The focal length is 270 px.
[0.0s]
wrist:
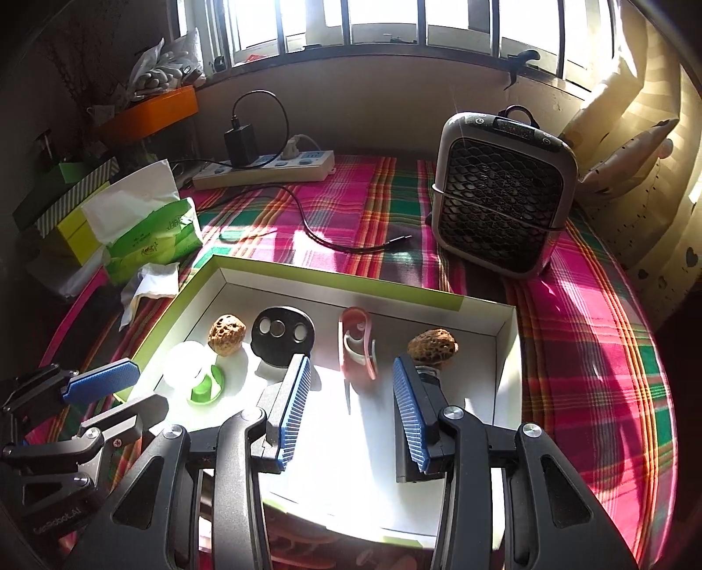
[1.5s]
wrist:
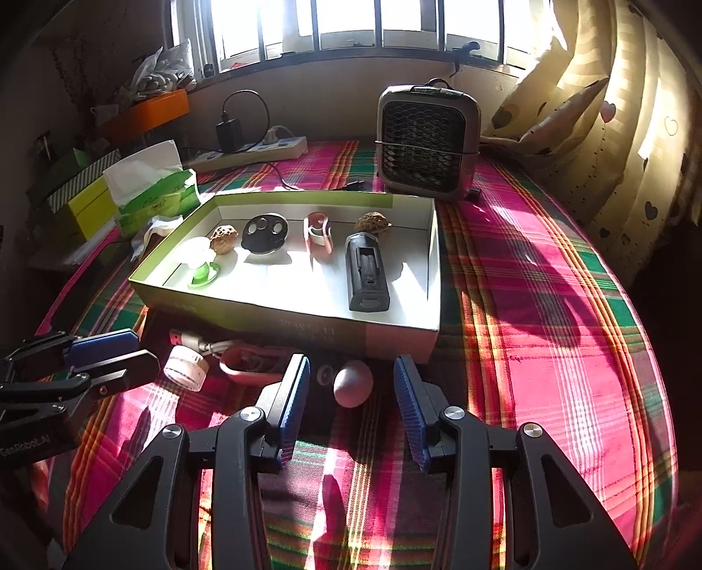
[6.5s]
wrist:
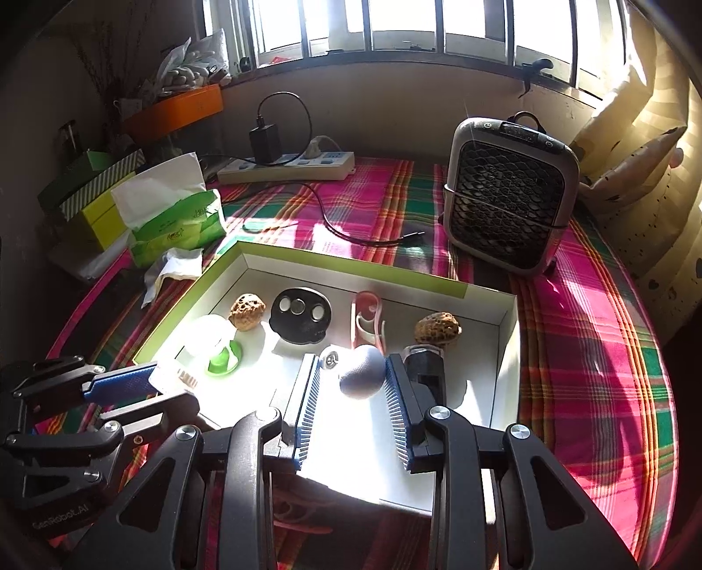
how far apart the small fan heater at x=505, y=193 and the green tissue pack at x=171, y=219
The Euclidean distance from the small fan heater at x=505, y=193 to the green tissue pack at x=171, y=219 measures 36.6 cm.
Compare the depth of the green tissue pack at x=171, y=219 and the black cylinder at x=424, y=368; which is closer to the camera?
The nearer to the camera, of the green tissue pack at x=171, y=219 and the black cylinder at x=424, y=368, is the black cylinder.
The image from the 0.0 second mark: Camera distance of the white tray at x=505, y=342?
From the lens, the white tray at x=505, y=342 is about 15.7 cm away.
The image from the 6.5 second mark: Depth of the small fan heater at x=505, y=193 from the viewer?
The scene depth at the small fan heater at x=505, y=193 is 18.3 cm.
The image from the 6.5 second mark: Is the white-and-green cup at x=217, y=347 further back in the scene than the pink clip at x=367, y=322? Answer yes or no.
No.
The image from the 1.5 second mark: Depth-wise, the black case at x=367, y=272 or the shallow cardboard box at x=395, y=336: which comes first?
Of the black case at x=367, y=272 and the shallow cardboard box at x=395, y=336, the shallower in depth is the shallow cardboard box.
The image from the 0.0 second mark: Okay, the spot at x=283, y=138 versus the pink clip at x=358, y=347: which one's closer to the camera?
Depth-wise, of the spot at x=283, y=138 and the pink clip at x=358, y=347, the nearer is the pink clip at x=358, y=347.
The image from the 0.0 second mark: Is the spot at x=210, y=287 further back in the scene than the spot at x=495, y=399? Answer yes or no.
Yes.
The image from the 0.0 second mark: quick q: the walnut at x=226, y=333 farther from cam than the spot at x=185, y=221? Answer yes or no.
No.
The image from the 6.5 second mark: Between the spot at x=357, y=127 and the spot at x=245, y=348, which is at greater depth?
Of the spot at x=357, y=127 and the spot at x=245, y=348, the one with the larger depth is the spot at x=357, y=127.
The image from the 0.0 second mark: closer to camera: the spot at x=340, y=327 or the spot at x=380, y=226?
Checking the spot at x=340, y=327 against the spot at x=380, y=226, the one with less depth is the spot at x=340, y=327.
